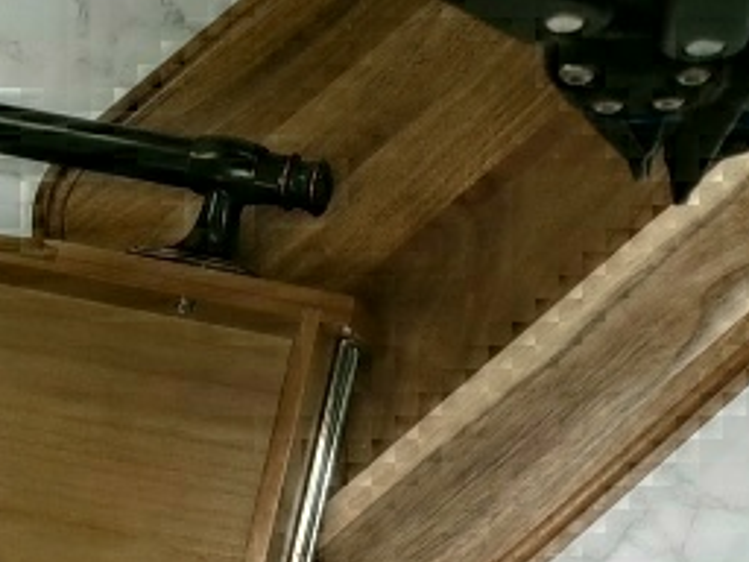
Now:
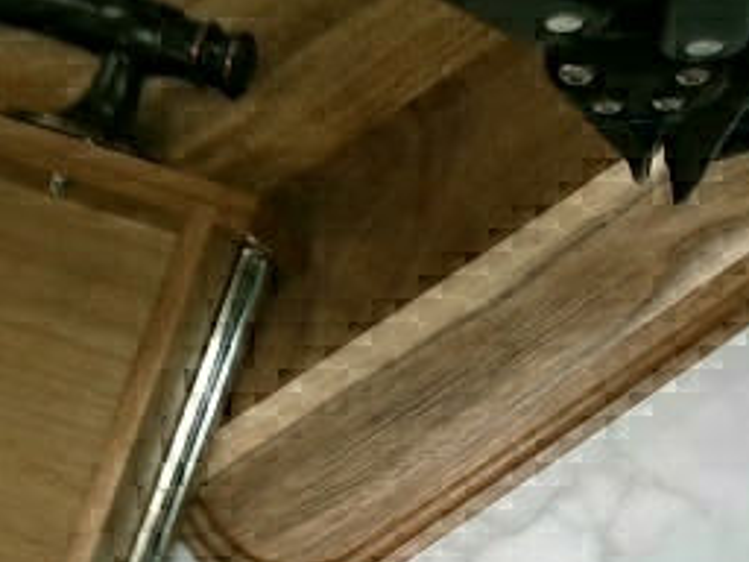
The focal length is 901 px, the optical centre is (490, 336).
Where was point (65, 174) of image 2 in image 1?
[191, 297]
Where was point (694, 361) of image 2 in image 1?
[743, 386]
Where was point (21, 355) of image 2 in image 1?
[156, 456]
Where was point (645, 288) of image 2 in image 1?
[685, 331]
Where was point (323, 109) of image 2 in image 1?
[386, 212]
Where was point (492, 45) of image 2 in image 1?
[525, 138]
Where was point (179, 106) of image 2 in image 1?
[264, 225]
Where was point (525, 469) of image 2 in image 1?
[601, 505]
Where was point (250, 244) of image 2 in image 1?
[345, 335]
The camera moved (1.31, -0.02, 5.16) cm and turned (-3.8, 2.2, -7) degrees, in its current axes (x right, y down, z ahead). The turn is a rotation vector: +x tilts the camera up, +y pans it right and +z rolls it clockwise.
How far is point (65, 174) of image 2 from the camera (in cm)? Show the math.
Match in image 1: (191, 297)
Lens distortion: small
With the camera's turn undone = (191, 297) rotated by (3.8, -2.2, 7) degrees = (161, 197)
Disparity in x = 161 - 65 = 96 px
Pixels from centre = 161 - 490 = -329 px
Depth = (focal length * move right - pixels from centre * move ahead) / disparity = (901 * 1.31 - (-329) * 5.16) / 96 = (1180.31 - (-1697.64)) / 96 = 2877.95 / 96 = 30.0 cm
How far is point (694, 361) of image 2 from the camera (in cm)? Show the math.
Match in image 1: (743, 386)
Lens distortion: small
With the camera's turn undone = (743, 386) rotated by (3.8, -2.2, 7) degrees = (701, 354)
Disparity in x = 701 - 694 = 7 px, too small to triangulate
Estimated depth ~ 38.7 cm
